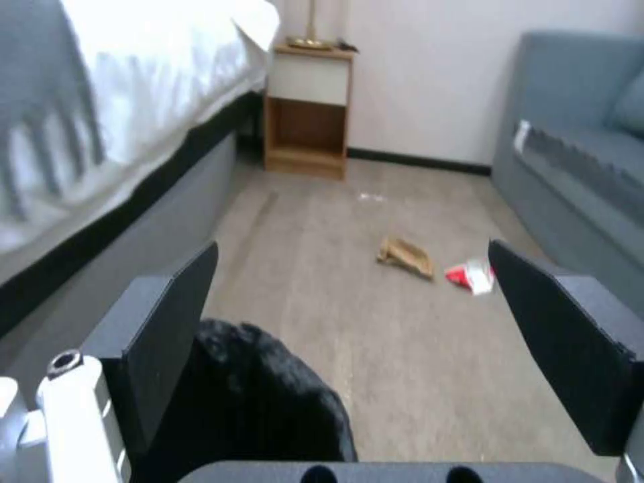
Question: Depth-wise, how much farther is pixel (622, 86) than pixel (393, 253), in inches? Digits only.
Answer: 15.2

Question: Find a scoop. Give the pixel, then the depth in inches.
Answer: Not visible.

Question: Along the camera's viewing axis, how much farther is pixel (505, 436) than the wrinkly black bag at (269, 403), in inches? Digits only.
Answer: 11.1

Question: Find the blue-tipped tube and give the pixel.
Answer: Not in frame.

